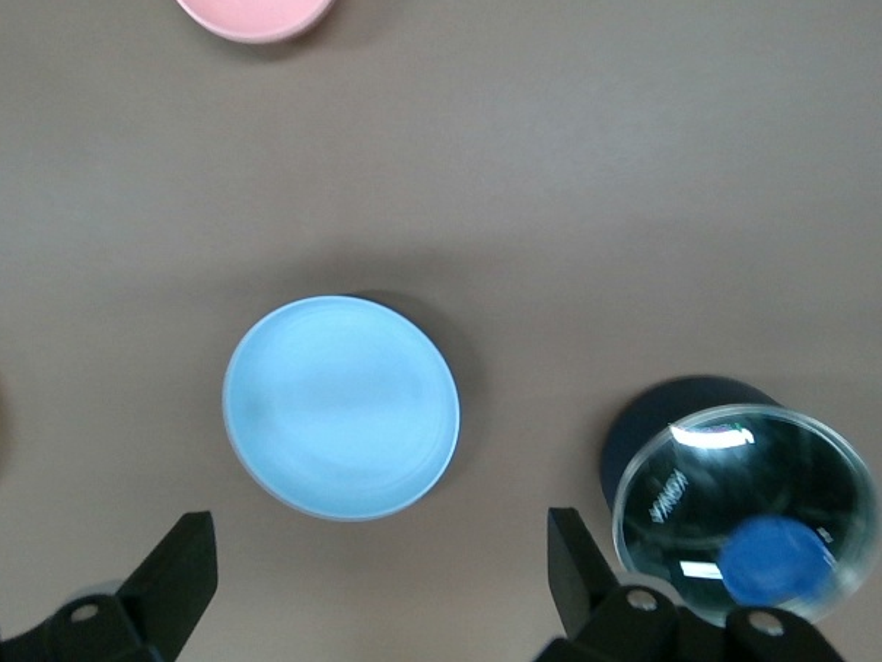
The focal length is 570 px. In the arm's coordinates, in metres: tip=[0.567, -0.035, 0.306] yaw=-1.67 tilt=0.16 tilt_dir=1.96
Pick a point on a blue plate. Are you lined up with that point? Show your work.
Blue plate: at (341, 406)
Going straight down, the gripper lands at: (454, 315)
Gap right in the image ≈ -0.098 m
Gap up in the image ≈ -0.081 m
Image right, in the arm's axes = (cos(yaw), sin(yaw)) = (cos(-1.67), sin(-1.67)) = (-0.099, -0.995)
Image up, in the arm's axes = (-sin(yaw), cos(yaw)) = (0.995, -0.099)
Move = gap right × image right + gap up × image up = -0.098 × (-0.099, -0.995) + (-0.081) × (0.995, -0.099) = (-0.071, 0.106) m
New position = tip + move = (0.567, -0.035) + (-0.071, 0.106) = (0.496, 0.071) m
Distance to move = √((-0.071)² + 0.106²) = 0.128 m
Lined up (within 0.02 m)? 0.128 ≥ 0.02, so no
